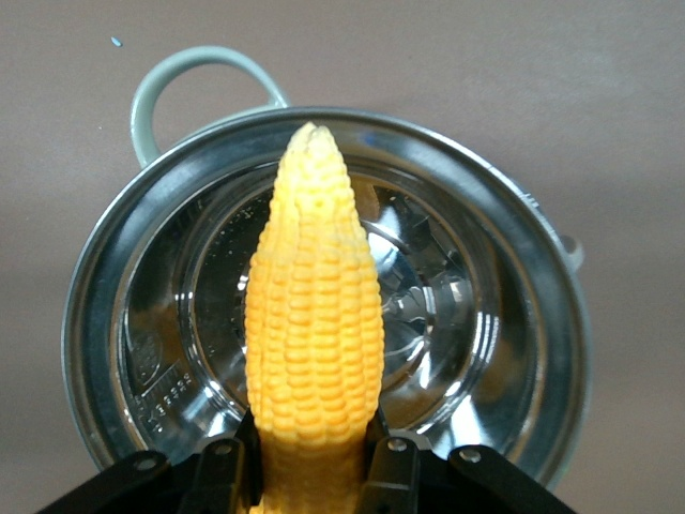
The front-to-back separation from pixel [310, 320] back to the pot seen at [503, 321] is 8.5 cm.
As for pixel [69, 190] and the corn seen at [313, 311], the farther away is pixel [69, 190].
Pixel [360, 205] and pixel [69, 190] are 22.9 cm apart.
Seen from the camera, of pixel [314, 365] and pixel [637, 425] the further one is pixel [637, 425].
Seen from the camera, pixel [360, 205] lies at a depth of 22.7 cm.
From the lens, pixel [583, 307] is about 14.7 cm away.
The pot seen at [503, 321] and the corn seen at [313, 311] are 12.3 cm apart.
